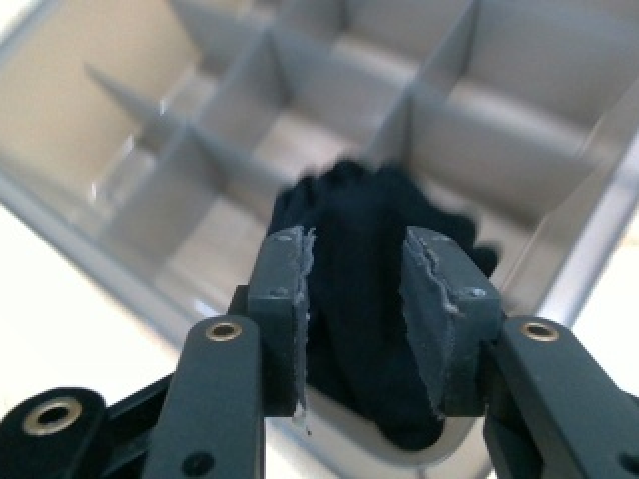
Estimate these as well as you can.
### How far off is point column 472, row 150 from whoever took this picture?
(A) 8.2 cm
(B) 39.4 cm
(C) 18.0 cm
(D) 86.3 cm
(C)

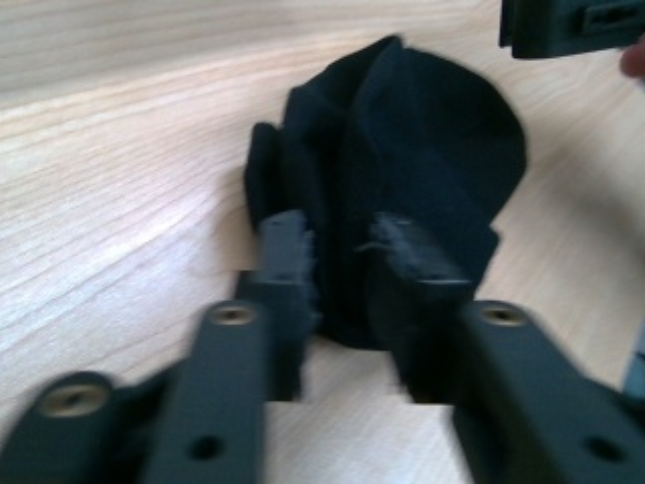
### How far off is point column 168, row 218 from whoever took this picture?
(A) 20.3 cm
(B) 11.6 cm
(B)

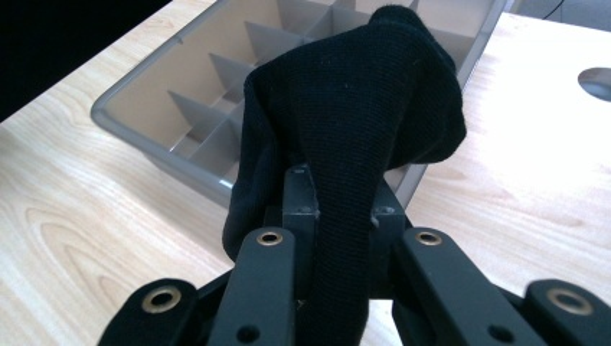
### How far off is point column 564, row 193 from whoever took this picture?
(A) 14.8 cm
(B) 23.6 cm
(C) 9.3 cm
(B)

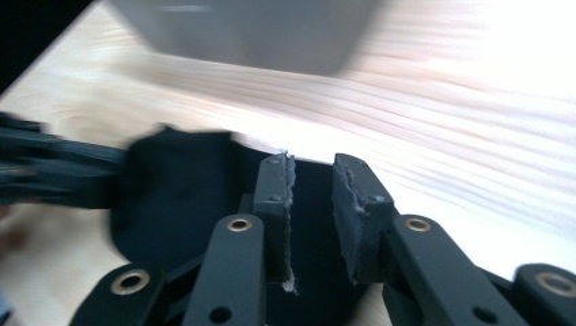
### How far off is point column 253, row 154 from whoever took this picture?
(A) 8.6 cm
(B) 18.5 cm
(B)

